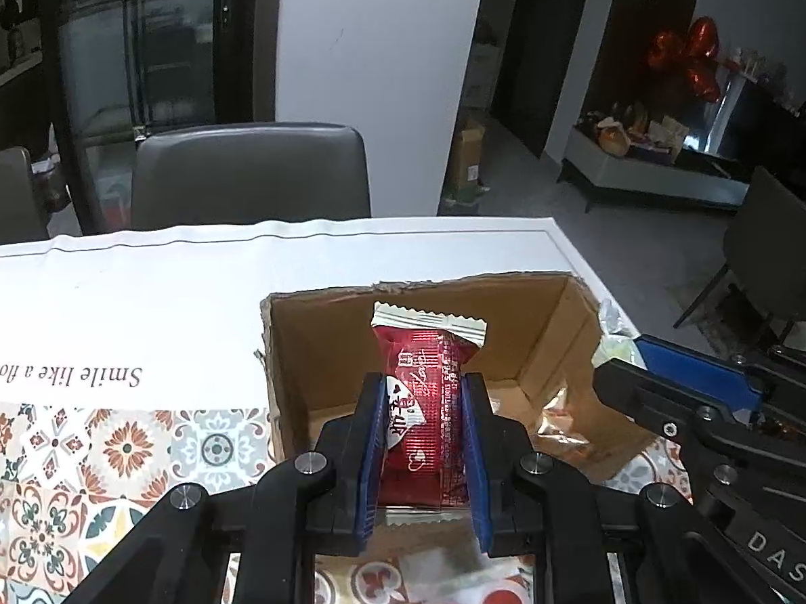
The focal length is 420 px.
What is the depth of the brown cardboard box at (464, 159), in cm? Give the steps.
True size ≈ 27.0 cm
Opposite edges: (460, 190), (470, 119)
Size in pixels = √((470 − 460)² + (190 − 119)²) = 72 px
Depth = focal length × true size ÷ size in pixels = 420 × 27.0 ÷ 72 = 157.5 cm
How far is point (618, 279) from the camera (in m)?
1.866
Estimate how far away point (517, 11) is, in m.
2.788
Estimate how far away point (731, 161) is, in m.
2.646
